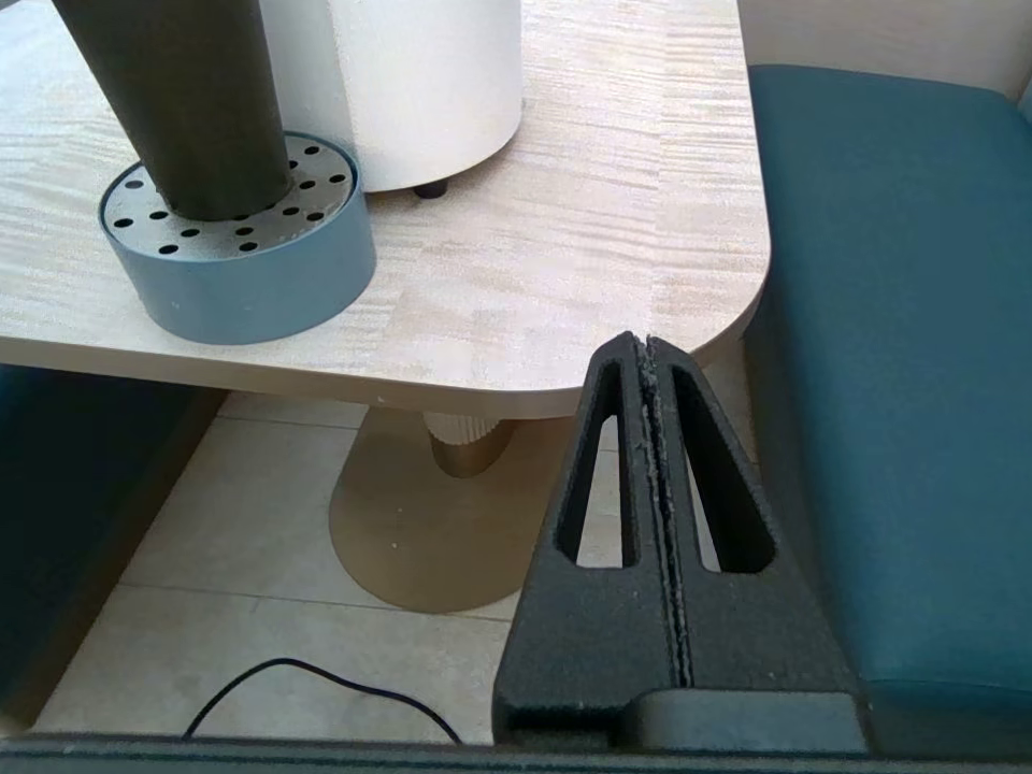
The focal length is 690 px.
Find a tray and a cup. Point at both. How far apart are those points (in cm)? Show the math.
Tray: at (241, 273), depth ≈ 30.3 cm
Cup: at (177, 98), depth ≈ 27.7 cm
Difference across the image ≈ 6.9 cm
Depth difference = 30.3 - 27.7 = 2.6 cm
Straight-line distance = √(difference across the image² + depth difference²) = √(6.9² + 2.6²) = 7.4 cm
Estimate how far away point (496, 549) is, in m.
1.06
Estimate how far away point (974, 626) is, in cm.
55.7
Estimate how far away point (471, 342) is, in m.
0.34
